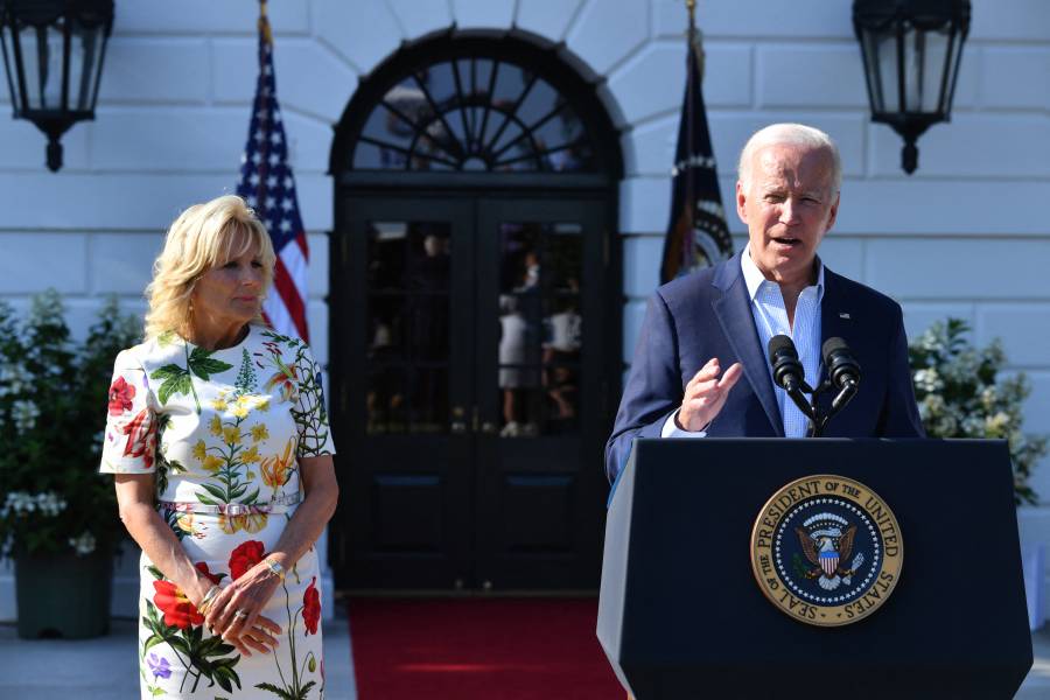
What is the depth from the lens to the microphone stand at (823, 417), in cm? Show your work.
Edge pixels: (782, 386), (857, 386)
Real size parallel to the image plane: about 12.3 cm
Apparent size = 857 - 782 = 75 px
Focal length: about 3100 px
Distance = focal length * real size / apparent size = 3100 * 12.3 / 75 = 508.4 cm
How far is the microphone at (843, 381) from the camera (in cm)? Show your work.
Edge pixels: (831, 337), (838, 412)
Real size parallel to the image plane: about 12.2 cm
Apparent size = sqrt((838 - 831)^2 + (412 - 337)^2) = 75 px
Distance = focal length * real size / apparent size = 3100 * 12.2 / 75 = 504.3 cm
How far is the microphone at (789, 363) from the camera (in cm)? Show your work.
Edge pixels: (779, 334), (789, 392)
Real size parallel to the image plane: about 9.6 cm
Apparent size = sqrt((789 - 779)^2 + (392 - 334)^2) = 59 px
Distance = focal length * real size / apparent size = 3100 * 9.6 / 59 = 504.4 cm
